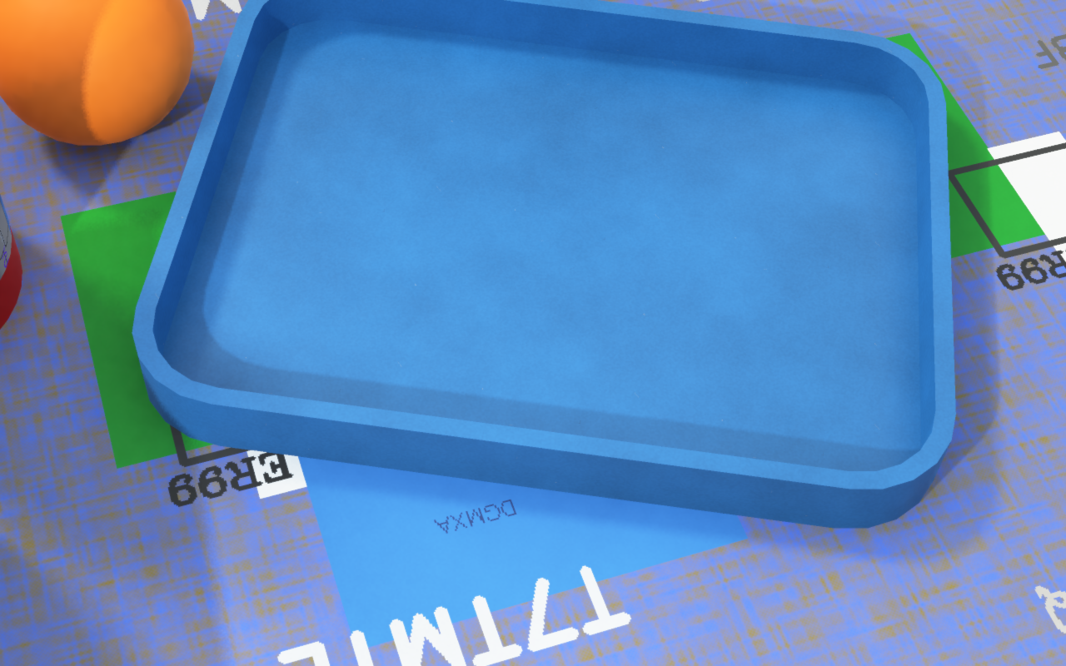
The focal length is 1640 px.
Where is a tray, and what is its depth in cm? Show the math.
Location: (567, 255)
Endpoints: (177, 190), (951, 294)
Size in the image = sqrt((951 - 177)**2 + (294 - 190)**2) = 781 px
Physical size ~ 22.0 cm
Depth = focal length * physical size / size in the image = 1640 * 22.0 / 781 = 46.2 cm
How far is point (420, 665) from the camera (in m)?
0.40
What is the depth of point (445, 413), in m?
0.44
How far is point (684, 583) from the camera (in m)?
0.42
